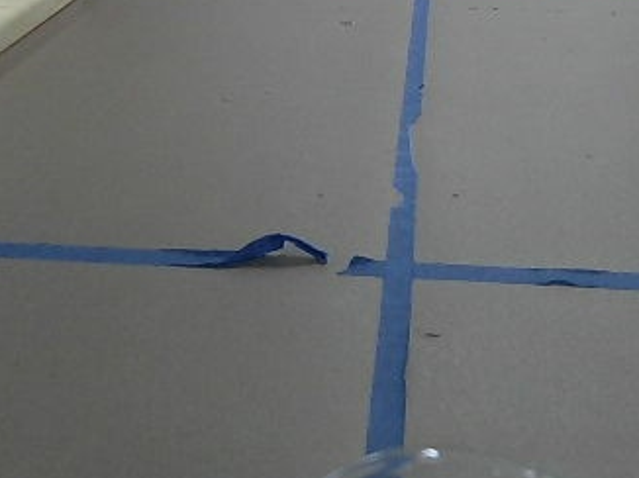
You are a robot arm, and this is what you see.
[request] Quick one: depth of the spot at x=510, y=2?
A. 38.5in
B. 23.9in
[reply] B.
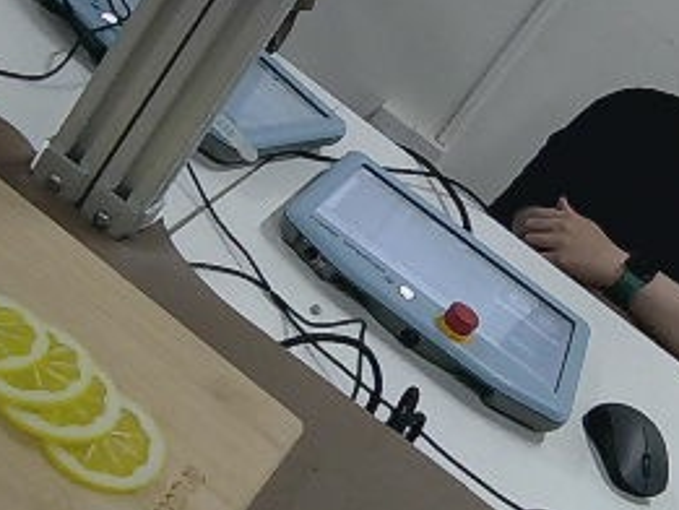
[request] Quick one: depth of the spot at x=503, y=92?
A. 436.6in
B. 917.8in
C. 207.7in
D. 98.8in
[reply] D.
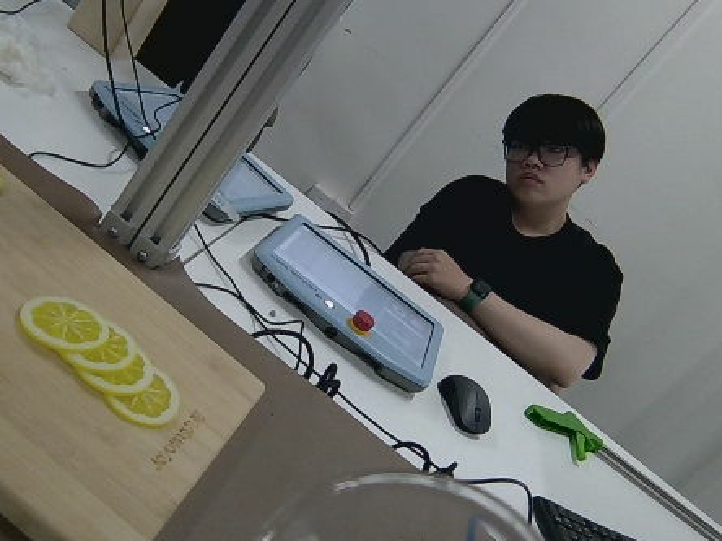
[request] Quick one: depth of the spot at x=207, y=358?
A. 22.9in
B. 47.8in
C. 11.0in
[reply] A.
